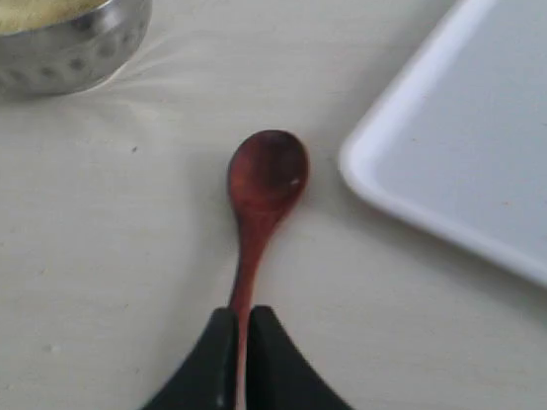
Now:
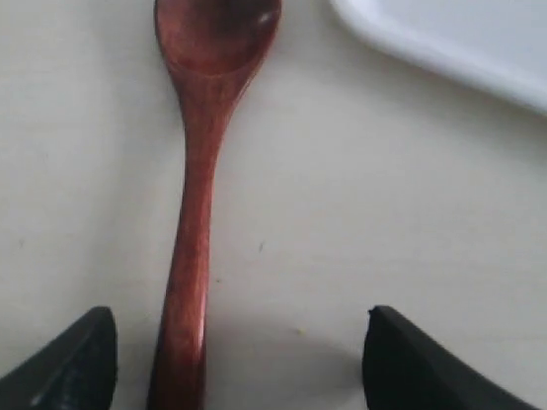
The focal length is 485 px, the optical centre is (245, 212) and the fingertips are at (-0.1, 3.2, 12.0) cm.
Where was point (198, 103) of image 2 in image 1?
[250, 228]
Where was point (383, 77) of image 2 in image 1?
[377, 226]
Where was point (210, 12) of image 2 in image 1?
[264, 175]
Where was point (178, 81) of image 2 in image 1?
[238, 214]
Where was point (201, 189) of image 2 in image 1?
[247, 280]
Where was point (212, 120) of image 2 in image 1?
[258, 239]
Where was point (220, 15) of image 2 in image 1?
[269, 177]
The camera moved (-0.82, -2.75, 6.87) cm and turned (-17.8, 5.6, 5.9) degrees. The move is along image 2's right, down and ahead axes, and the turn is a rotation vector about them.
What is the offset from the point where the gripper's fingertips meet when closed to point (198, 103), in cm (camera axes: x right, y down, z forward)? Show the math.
Match in image 1: (250, 228)
Lens distortion: small
With the camera's turn undone = (250, 228) rotated by (17.8, -5.6, -5.9) degrees = (195, 76)
Shift in y = 76 − 103 = -27 px
Pixels from centre = 76 − 212 = -136 px
Depth = (focal length × move down − pixels from centre × move ahead) ÷ shift = (485 × (-2.75) − (-136) × 6.87) ÷ (-27) = (-1333.75 − (-934.32)) ÷ (-27) = -399.43 ÷ (-27) = 14.8 cm
Right of the camera = (x − centre x) × depth ÷ focal length = (198 − 245) × 14.8 ÷ 485 = -1.4 cm
Down from the camera = (y − centre y) × depth ÷ focal length = (103 − 212) × 14.8 ÷ 485 = -3.3 cm
From the fingertips = (right, down, depth) − fingertips = (-1.4, -3.3, 14.8) − (-0.1, 3.2, 12.0) = (-1.3, -6.5, 2.8) cm
Between the fingers? no
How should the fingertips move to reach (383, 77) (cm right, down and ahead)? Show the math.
Match in image 1: (377, 226)
Lens distortion: small
With the camera's turn undone = (377, 226) rotated by (17.8, -5.6, -5.9) degrees = (324, 61)
Shift in x = 324 − 383 = -59 px
Pixels from centre = 324 − 245 = 79 px
Depth = (focal length × move right − pixels from centre × move ahead) ÷ shift = (485 × (-0.82) − 79 × 6.87) ÷ (-59) = (-397.7 − 542.73) ÷ (-59) = -940.43 ÷ (-59) = 15.9 cm
Right of the camera = (x − centre x) × depth ÷ focal length = (383 − 245) × 15.9 ÷ 485 = 4.5 cm
Down from the camera = (y − centre y) × depth ÷ focal length = (77 − 212) × 15.9 ÷ 485 = -4.4 cm
From the fingertips = (right, down, depth) − fingertips = (4.5, -4.4, 15.9) − (-0.1, 3.2, 12.0) = (4.6, -7.6, 3.9) cm
Between the fingers? no
